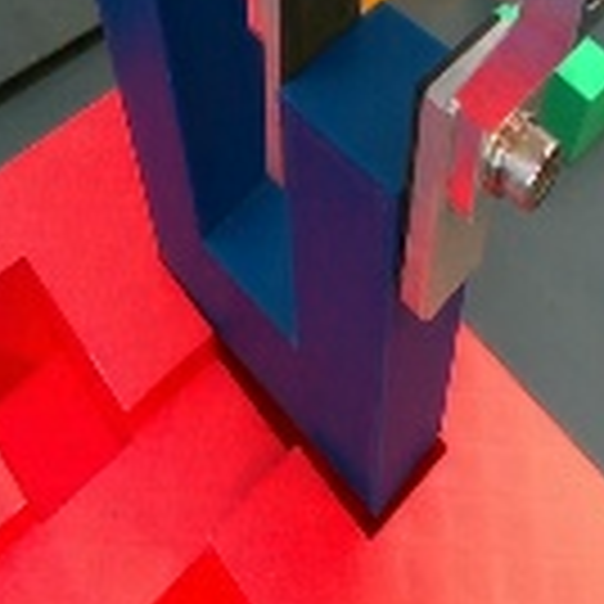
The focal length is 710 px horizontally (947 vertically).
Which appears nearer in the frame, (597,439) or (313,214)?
(313,214)

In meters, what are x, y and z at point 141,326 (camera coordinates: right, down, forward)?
(-0.052, 0.006, 0.231)

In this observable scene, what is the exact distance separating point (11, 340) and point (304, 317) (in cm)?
13.1

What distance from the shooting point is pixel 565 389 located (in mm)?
285

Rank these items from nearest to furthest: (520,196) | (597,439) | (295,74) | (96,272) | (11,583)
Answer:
(520,196), (295,74), (11,583), (96,272), (597,439)

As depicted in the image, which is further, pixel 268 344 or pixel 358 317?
pixel 268 344

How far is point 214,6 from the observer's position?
0.173m

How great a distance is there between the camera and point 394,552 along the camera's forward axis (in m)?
0.197

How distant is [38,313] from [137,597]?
3.81 inches

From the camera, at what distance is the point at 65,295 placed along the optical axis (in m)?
0.236

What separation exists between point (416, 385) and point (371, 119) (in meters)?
0.062

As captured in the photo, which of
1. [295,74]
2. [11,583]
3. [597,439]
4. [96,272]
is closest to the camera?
[295,74]

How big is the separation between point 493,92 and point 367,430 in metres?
0.087

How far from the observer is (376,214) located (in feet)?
0.431

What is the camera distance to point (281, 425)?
23.8 cm

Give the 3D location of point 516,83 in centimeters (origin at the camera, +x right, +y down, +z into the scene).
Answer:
(3.2, -2.5, 10.6)

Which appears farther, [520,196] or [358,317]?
[358,317]

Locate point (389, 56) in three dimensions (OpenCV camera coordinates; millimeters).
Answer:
(18, -37, 144)

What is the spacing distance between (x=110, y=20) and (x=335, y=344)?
0.084m

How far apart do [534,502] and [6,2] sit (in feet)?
0.982

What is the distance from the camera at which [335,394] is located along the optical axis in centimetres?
18.3

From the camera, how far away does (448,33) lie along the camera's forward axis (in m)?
0.387

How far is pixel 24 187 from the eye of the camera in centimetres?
25.7
